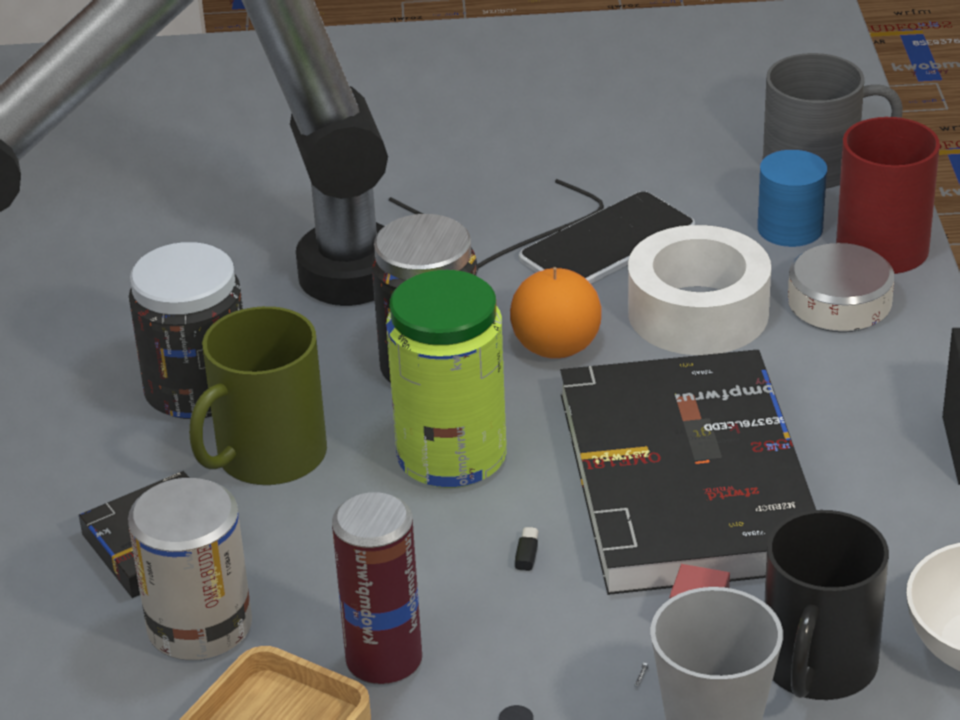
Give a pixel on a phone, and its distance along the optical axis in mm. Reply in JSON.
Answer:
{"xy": [604, 237], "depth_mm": 1975}

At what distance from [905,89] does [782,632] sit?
260.7cm

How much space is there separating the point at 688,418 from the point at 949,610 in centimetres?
25.9

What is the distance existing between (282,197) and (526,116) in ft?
0.832

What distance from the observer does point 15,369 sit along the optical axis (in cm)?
187.0

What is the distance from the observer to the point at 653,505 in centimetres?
166.8

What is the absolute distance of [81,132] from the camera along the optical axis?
85.06 inches

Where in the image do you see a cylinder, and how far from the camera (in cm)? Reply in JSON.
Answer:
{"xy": [791, 198], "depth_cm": 193.9}

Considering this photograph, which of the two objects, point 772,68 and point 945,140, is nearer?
point 772,68

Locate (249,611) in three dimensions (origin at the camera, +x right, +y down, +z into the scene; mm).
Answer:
(-161, 175, 1607)

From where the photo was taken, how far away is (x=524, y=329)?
5.981 feet

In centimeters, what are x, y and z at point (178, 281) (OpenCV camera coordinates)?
(-23.0, -6.0, 175.6)

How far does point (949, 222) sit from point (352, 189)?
194.4 cm

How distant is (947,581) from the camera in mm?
1598

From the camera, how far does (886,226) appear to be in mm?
1902

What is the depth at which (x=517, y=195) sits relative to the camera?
2.048 m

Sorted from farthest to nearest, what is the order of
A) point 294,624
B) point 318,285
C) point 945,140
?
1. point 945,140
2. point 318,285
3. point 294,624

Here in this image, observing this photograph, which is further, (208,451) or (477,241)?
(477,241)

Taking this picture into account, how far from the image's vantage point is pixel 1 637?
1621 millimetres
